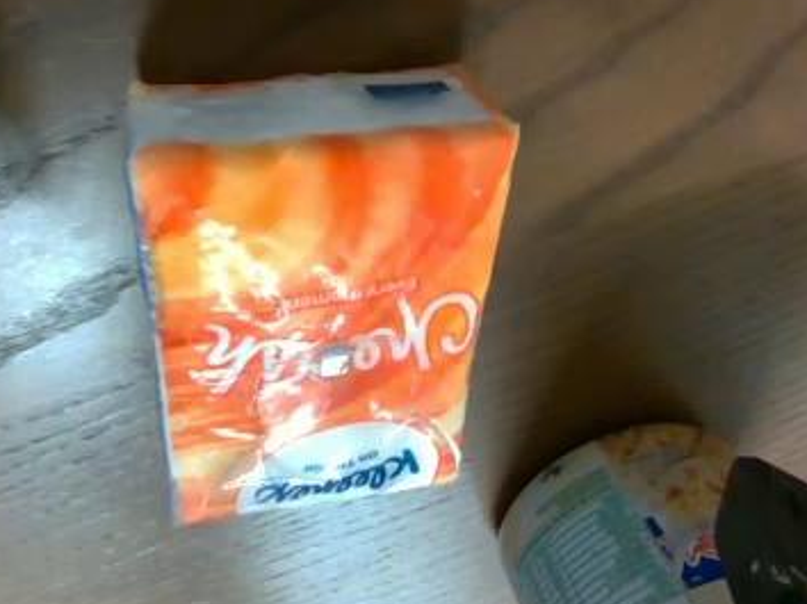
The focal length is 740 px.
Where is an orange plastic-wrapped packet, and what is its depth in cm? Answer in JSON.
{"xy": [320, 183], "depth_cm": 9.3}
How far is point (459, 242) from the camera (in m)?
0.102
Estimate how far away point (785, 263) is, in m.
0.158
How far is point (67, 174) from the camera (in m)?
0.117
